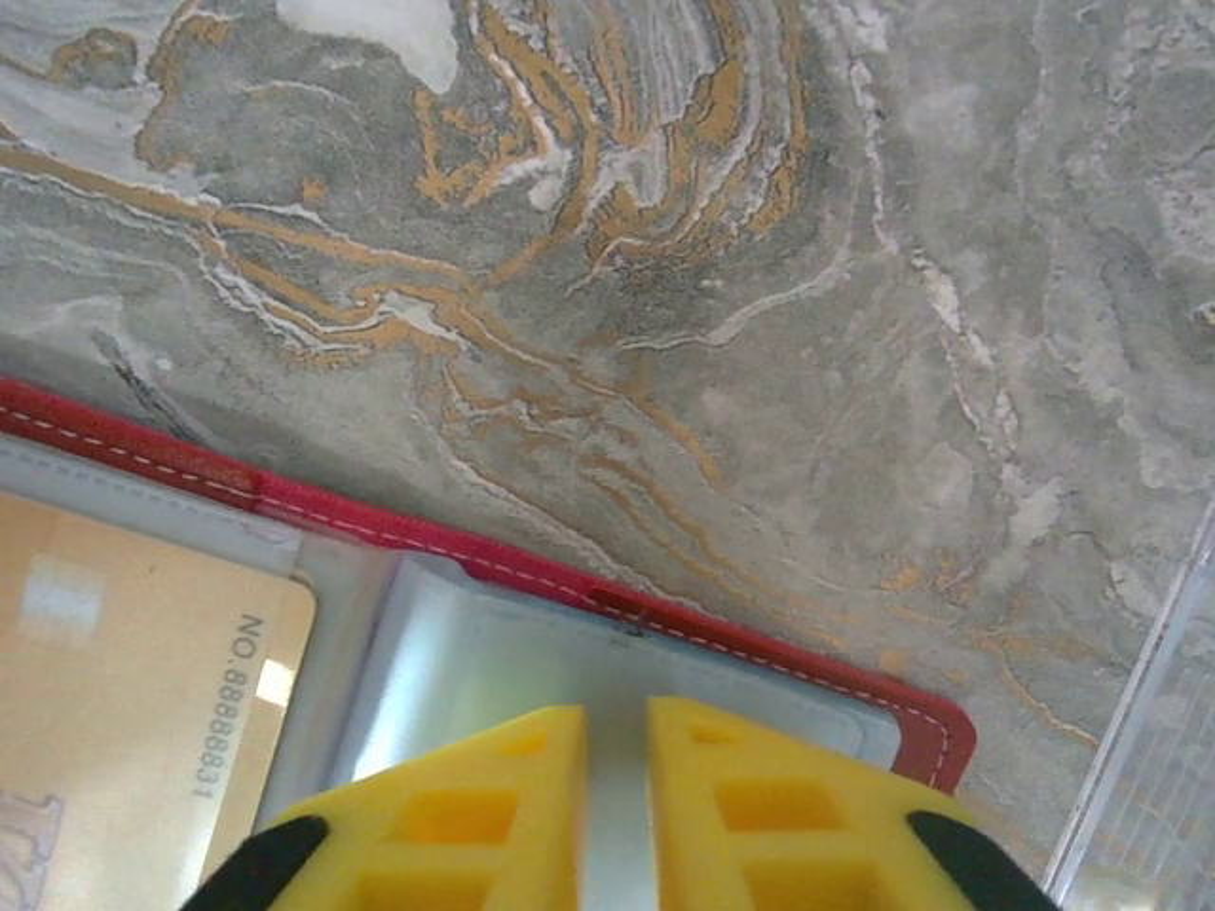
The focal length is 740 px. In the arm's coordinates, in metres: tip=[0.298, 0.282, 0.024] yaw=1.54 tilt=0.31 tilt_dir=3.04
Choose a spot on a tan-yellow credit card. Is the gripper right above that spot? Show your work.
Tan-yellow credit card: at (149, 653)
Going straight down, the gripper lands at: (617, 723)
Gap right in the image ≈ -0.056 m
Gap up in the image ≈ 0.013 m
Image right, in the arm's axes = (cos(yaw), sin(yaw)) = (cos(1.54), sin(1.54)) = (0.031, 1.000)
Image up, in the arm's axes = (-sin(yaw), cos(yaw)) = (-1.000, 0.031)
Move = gap right × image right + gap up × image up = -0.056 × (0.031, 1.000) + 0.013 × (-1.000, 0.031) = (-0.015, -0.056) m
New position = tip + move = (0.298, 0.282) + (-0.015, -0.056) = (0.283, 0.226) m
Distance to move = √((-0.015)² + (-0.056)²) = 0.058 m
Lined up (within 0.02 m)? 0.058 ≥ 0.02, so no
